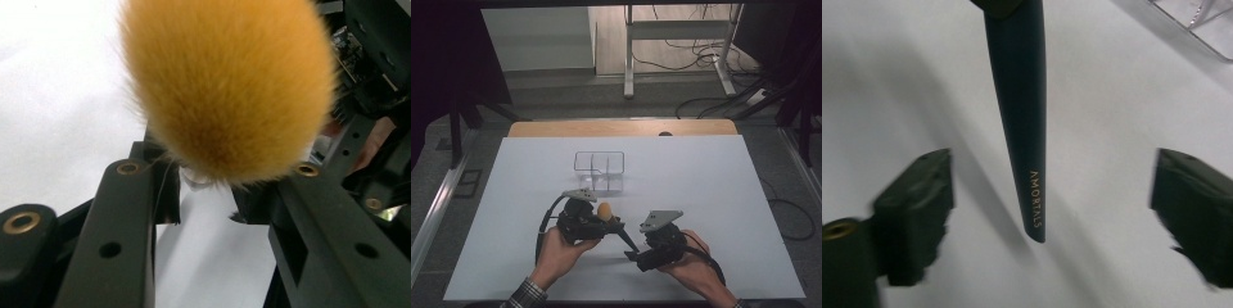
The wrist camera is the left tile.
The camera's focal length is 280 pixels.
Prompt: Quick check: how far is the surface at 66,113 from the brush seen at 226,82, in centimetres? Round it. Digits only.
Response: 18

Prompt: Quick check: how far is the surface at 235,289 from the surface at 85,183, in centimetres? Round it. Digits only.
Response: 13

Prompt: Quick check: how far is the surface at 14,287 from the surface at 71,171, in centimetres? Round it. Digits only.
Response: 15

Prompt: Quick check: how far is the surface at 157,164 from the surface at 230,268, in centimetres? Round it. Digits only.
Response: 15

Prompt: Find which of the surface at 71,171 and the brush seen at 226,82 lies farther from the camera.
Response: surface at 71,171

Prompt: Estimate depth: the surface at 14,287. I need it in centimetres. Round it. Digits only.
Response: 5

